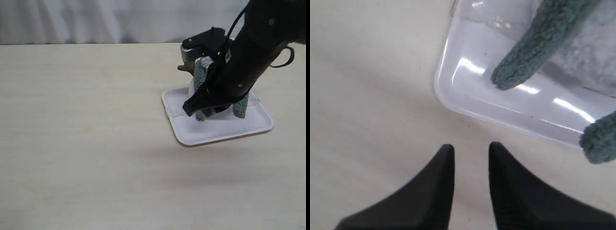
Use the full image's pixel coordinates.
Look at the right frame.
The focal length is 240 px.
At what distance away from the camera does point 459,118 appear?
258 mm

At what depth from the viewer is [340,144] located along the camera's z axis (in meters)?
0.254

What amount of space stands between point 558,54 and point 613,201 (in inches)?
7.99

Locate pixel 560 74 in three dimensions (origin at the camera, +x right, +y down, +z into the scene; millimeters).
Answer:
(107, -34, 260)

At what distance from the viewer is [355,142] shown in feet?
0.836

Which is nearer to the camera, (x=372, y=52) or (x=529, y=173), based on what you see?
(x=529, y=173)

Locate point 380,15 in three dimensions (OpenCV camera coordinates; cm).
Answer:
(-8.5, -9.4, 24.8)

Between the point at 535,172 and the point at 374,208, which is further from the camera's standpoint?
the point at 535,172

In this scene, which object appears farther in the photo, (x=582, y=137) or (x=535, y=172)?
(x=535, y=172)

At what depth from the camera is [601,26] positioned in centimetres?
15.4

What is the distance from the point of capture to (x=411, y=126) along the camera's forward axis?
257 mm

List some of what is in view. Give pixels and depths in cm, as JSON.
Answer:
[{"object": "flat white plastic tray", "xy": [463, 91], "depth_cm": 25.7}, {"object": "small fluffy white plush snowman", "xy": [596, 50], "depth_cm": 16.5}]

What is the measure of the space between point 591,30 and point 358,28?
0.216 meters

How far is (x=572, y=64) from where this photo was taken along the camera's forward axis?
0.184 m

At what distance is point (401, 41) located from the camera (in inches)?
9.85

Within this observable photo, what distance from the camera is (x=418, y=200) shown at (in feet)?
0.221

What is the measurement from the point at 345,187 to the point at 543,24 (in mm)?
251

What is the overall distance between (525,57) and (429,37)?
0.115 meters
